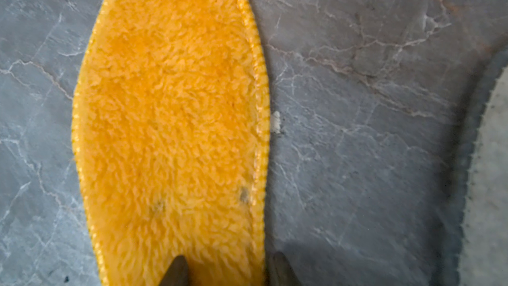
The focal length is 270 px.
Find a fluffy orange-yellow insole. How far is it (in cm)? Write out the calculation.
Pixel: (172, 112)
Opposite edges: (73, 149), (268, 146)
Size in the image = √((268 − 73)² + (149 − 146)²) = 195 px
Physical size ≈ 7.9 cm
Depth = focal length × physical size / size in the image = 270 × 7.9 / 195 = 10.9 cm
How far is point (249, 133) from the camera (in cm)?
10.3
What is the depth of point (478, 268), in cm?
8.4
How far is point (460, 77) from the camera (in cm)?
10.0
